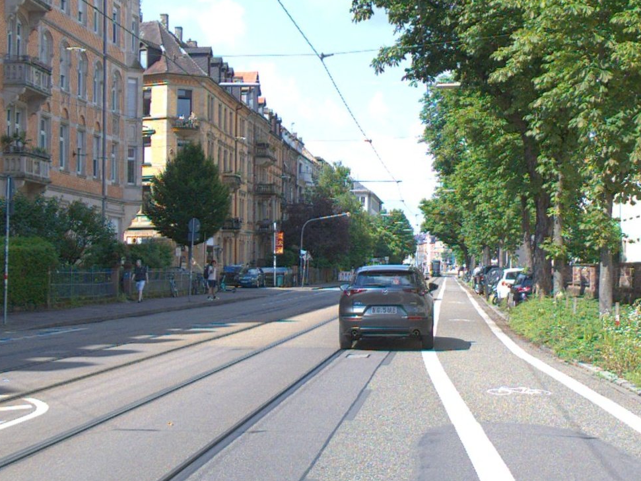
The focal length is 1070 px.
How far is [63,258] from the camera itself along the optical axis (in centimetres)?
3699

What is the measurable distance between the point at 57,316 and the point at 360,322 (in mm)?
15384

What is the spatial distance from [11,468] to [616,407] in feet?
21.9

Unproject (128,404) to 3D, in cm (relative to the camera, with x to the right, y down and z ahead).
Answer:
(-214, 175, 1194)

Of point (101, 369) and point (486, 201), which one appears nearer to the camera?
point (101, 369)

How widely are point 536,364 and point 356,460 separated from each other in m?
9.03

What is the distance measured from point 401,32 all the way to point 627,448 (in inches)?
972

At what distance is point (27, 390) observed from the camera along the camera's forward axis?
13.3m

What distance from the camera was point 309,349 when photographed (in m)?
20.2

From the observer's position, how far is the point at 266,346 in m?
21.0

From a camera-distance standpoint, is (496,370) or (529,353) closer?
(496,370)

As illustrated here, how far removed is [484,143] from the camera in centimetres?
4035

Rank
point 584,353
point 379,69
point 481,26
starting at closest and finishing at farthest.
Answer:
point 584,353 < point 481,26 < point 379,69

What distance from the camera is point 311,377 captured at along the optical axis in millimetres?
15118

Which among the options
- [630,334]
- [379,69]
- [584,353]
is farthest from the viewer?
[379,69]

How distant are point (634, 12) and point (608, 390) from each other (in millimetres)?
7662

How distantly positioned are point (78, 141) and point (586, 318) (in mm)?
39253

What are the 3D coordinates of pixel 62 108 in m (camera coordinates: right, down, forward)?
(-12.78, -6.26, 53.35)

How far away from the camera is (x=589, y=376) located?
50.0 ft

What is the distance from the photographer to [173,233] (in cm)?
6717

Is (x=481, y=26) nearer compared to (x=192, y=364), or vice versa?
(x=192, y=364)

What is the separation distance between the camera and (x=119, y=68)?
61845mm

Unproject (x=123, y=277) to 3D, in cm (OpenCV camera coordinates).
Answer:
(-845, 152, 4589)
